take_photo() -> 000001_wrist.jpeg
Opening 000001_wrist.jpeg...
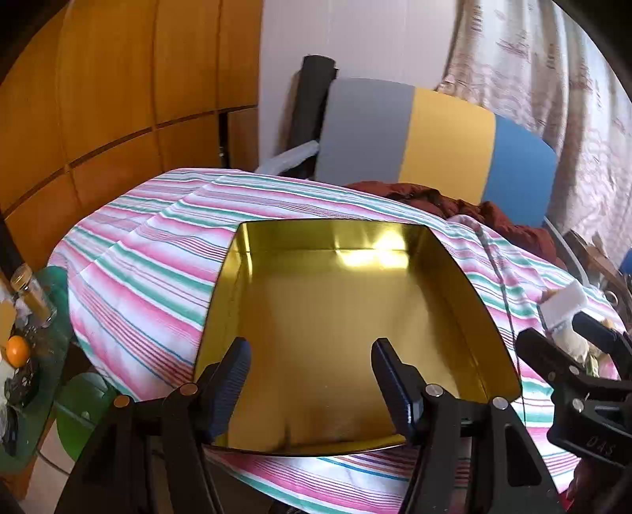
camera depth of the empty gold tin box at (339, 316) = 26.7 centimeters.
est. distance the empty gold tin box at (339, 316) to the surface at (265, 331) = 8.3 centimeters.
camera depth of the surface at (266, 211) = 44.4 centimeters.
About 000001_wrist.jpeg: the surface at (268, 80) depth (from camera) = 108.8 centimeters.
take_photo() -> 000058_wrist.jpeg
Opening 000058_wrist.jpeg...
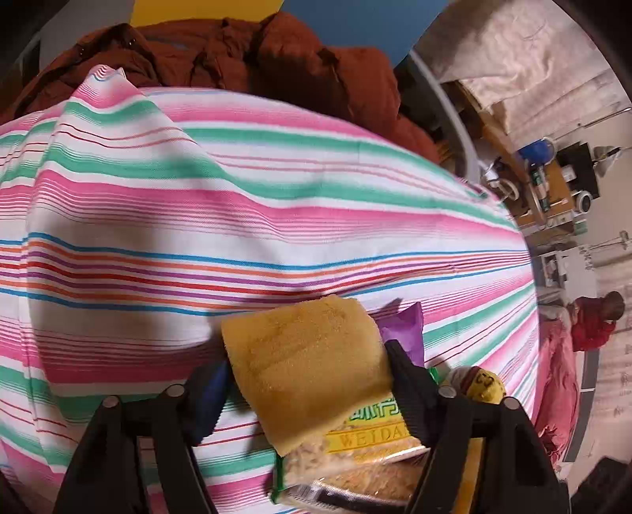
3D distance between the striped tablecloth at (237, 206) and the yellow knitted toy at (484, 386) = 21.7 centimeters.
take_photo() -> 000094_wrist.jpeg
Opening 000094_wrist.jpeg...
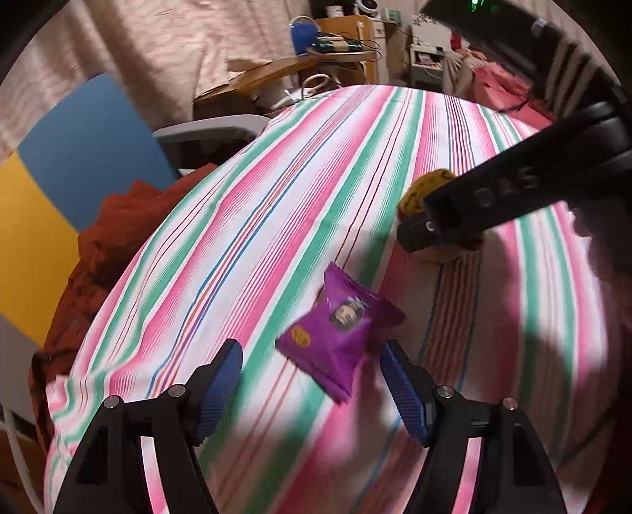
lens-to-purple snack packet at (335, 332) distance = 12.3 centimeters.
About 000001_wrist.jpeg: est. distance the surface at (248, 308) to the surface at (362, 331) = 13.1 centimeters.
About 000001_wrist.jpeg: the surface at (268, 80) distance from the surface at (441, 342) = 155.2 centimeters.
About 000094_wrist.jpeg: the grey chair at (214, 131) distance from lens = 44.8 centimeters.
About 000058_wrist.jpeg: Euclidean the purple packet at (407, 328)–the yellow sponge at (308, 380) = 8.1 centimeters.
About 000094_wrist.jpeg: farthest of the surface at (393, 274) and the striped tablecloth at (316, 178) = The striped tablecloth at (316, 178).
